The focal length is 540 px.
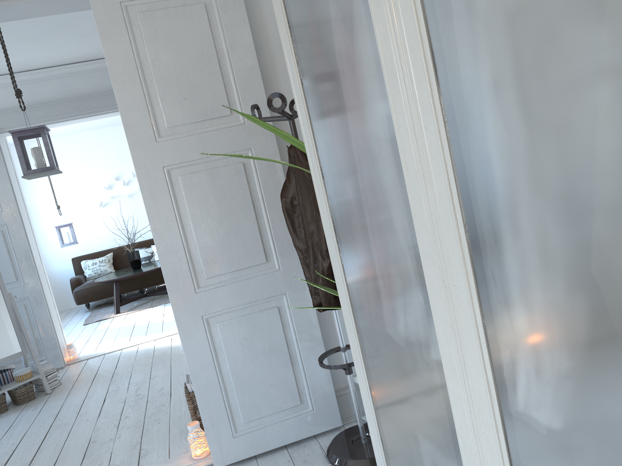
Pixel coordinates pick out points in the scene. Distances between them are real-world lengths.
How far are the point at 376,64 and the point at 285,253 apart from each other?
4.96ft

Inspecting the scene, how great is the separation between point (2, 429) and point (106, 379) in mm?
851

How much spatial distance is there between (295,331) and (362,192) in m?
1.11

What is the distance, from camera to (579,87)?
2516 millimetres

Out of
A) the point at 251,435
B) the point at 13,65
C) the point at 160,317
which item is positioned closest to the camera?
the point at 251,435

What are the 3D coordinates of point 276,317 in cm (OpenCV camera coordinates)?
(-17, 37, 264)

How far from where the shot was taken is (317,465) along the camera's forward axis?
2484 millimetres

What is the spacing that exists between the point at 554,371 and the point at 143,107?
221cm

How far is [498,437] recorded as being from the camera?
0.58m

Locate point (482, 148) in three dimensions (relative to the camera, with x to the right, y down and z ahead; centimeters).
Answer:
(90, -50, 283)

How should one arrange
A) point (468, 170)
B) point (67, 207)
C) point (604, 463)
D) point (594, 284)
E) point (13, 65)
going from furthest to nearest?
point (67, 207)
point (13, 65)
point (468, 170)
point (594, 284)
point (604, 463)

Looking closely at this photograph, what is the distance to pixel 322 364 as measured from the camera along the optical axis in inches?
95.2

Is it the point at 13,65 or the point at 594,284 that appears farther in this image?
the point at 13,65

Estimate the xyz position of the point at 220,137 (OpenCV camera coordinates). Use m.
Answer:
(-0.42, -0.49, 2.51)

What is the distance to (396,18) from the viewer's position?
563 mm

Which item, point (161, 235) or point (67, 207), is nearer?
point (161, 235)

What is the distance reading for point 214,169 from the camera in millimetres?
2515

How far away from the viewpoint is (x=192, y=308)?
2.53 metres

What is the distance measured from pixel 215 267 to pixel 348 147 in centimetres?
131

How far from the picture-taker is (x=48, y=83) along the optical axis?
16.8 feet

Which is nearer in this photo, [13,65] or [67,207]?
[13,65]

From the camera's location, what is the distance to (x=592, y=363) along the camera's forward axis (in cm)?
240

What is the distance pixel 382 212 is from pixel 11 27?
9.88ft
